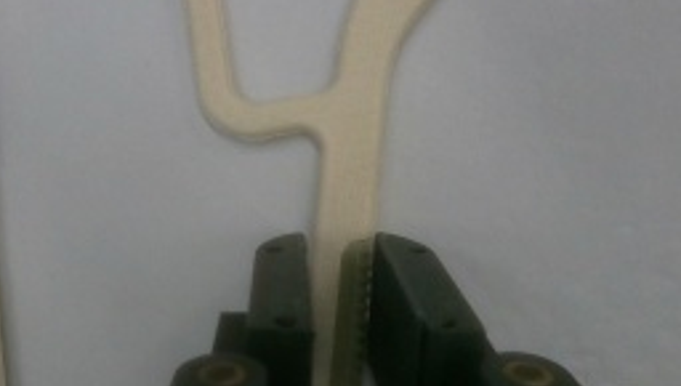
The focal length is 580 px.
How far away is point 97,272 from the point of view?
0.107 m

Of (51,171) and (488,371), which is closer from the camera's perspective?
(488,371)

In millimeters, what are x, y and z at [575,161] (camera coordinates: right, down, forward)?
(45, -6, 117)

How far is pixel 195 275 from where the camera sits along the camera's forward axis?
0.341ft

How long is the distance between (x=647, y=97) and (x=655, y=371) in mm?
52

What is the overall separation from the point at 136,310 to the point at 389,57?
0.199 ft

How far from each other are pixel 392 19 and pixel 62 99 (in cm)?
6.9

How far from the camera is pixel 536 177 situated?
117 millimetres

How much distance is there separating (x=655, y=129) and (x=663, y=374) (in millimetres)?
47

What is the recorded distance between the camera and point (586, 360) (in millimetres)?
112

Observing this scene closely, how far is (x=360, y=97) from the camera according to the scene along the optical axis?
0.099 metres

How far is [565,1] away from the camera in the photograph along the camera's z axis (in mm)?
121

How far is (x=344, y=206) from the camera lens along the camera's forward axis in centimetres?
9.6

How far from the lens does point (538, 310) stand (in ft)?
0.373

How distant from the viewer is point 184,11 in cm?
12.0

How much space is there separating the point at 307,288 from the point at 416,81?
0.043 meters

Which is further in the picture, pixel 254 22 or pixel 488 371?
pixel 254 22

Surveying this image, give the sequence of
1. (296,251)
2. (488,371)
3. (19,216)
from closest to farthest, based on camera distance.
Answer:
(488,371) → (296,251) → (19,216)

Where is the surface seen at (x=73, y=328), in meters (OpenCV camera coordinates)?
(-0.046, 0.023, 0.095)

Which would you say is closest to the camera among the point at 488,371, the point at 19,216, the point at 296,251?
the point at 488,371

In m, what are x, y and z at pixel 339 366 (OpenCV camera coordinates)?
(0.000, 0.028, 0.093)

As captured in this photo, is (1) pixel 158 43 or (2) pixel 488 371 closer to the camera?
(2) pixel 488 371

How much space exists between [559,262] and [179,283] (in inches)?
2.84
